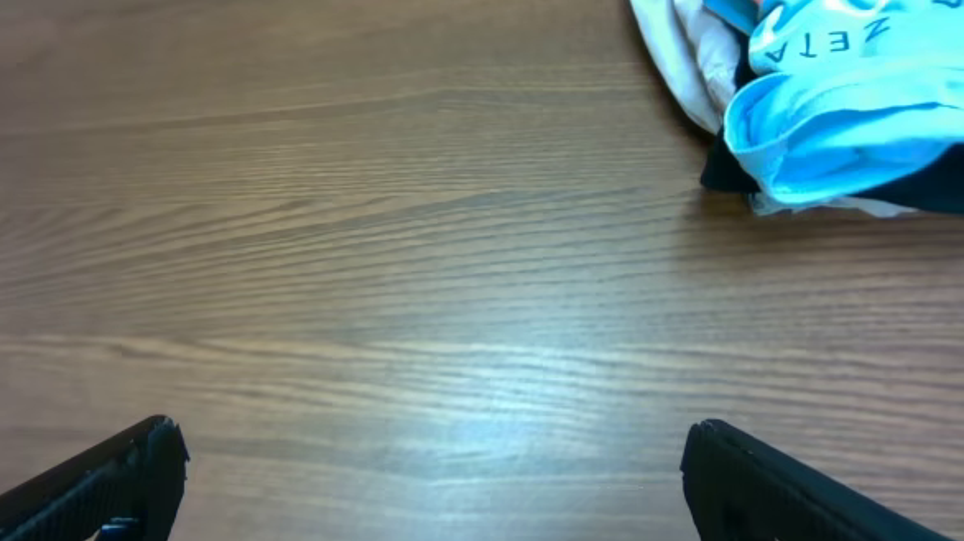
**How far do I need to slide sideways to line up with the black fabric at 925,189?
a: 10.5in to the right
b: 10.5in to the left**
a

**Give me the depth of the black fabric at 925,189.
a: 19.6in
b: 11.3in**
b

